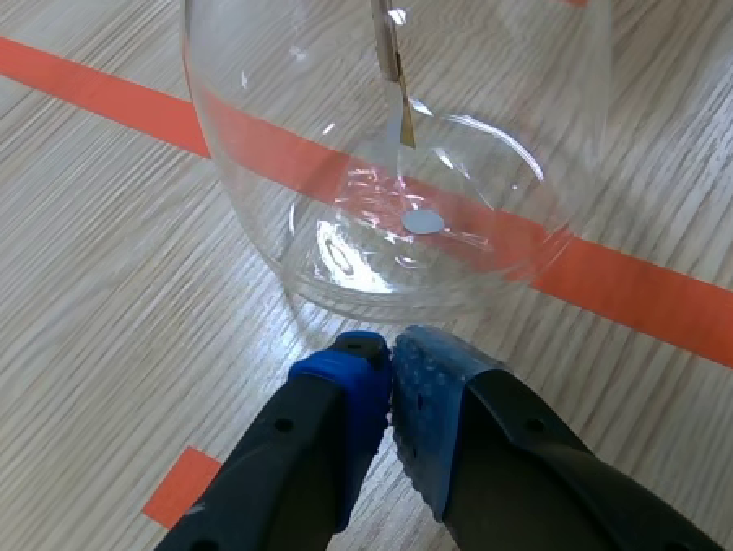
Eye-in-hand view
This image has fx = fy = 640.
How far does the spot at pixel 309,340 lie from the point of view of this shot? I need it in cm. 17.1
How far would I have to move to get from the spot at pixel 600,226 to the spot at pixel 199,317 in a straight line? I need it in cm. 11.4
Please tell me the depth of the spot at pixel 530,73 as seen from the camera. I need it in cm. 21.4
Quick one: depth of the spot at pixel 418,151? I need it in cm. 20.2
how far is it the spot at pixel 418,151 to the spot at pixel 530,73
I need it in cm. 4.7
please estimate depth for the spot at pixel 199,317
I need it in cm. 18.3
